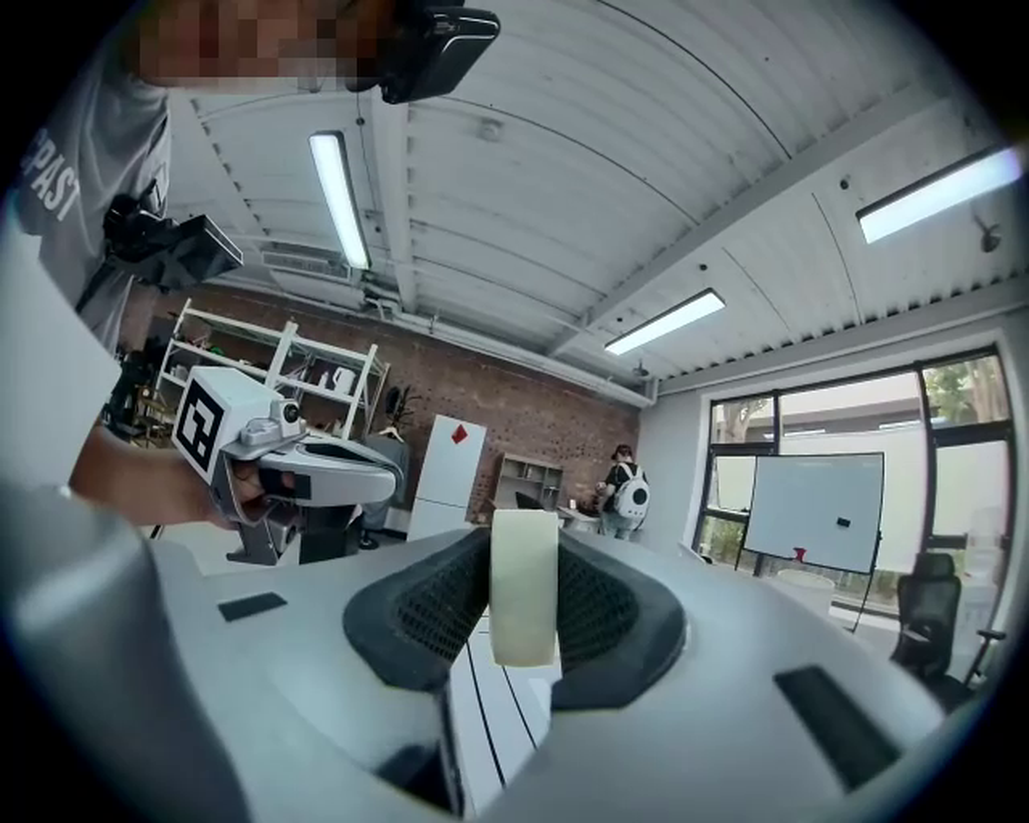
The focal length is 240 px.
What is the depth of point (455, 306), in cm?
285.1
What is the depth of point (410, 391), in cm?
287.4
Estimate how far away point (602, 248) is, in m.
1.562
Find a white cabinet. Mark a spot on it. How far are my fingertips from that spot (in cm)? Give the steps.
Where the fingertips would meet: at (499, 529), depth: about 10.7 cm
White cabinet: at (436, 465), depth: about 229.2 cm
Ahead = object depth - fingertip depth = 229.2 - 10.7 = 218.5 cm
Right of the fingertips: about -75.4 cm
Down from the fingertips: about 43.2 cm
Distance = sqrt(ahead^2 + right^2 + down^2) = sqrt(218.5^2 + (-75.4)^2 + 43.2^2) = 235.1 cm
